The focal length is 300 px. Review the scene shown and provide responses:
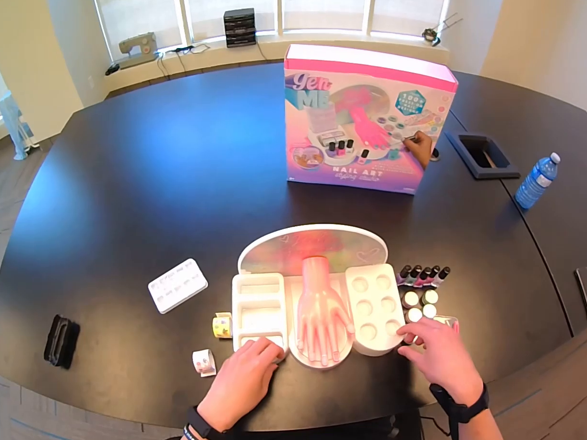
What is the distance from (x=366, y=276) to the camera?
0.503 metres

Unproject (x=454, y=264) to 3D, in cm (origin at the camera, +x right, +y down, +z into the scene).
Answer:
(34.2, 9.3, 55.8)

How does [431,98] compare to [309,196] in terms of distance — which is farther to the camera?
[309,196]

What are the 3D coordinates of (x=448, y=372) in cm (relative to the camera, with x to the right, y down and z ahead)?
(20.6, 20.2, 31.5)

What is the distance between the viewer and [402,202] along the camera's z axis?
685 millimetres

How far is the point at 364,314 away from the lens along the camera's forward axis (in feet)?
1.529

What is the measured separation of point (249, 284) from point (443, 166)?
616 mm

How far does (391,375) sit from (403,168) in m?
0.425

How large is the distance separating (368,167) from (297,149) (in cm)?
15.9

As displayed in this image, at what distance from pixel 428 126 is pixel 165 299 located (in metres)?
0.608

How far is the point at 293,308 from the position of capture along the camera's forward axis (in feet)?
1.614

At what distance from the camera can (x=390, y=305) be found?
1.542 feet

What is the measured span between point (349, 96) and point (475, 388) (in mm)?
511

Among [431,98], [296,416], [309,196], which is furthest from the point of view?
[309,196]

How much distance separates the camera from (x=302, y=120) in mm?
547

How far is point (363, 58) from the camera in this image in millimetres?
449

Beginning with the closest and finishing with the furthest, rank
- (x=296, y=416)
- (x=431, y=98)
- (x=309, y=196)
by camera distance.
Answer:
(x=296, y=416)
(x=431, y=98)
(x=309, y=196)

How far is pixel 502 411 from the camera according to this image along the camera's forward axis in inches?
36.39

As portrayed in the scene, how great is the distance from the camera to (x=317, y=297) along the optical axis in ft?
1.534

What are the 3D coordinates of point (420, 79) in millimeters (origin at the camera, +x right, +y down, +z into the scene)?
(217, -247, 437)

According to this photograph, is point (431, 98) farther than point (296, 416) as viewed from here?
Yes

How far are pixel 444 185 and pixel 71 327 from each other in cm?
96.2
